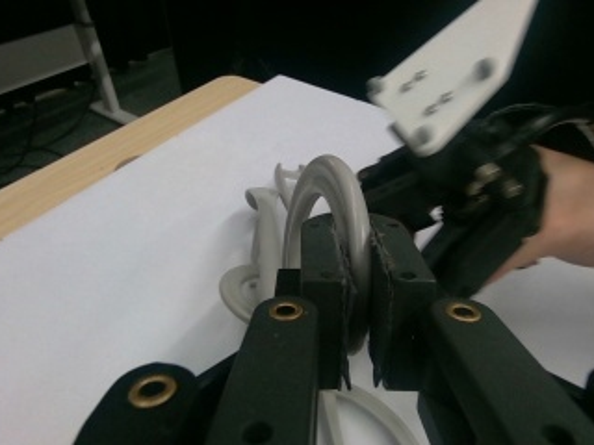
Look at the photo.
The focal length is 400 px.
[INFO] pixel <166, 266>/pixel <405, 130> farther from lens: Pixel <166, 266>
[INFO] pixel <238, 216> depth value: 373 mm
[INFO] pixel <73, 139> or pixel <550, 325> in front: Pixel <550, 325>
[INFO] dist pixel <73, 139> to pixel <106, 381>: 1703 mm
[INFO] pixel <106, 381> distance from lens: 262 mm
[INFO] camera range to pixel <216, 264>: 332 mm
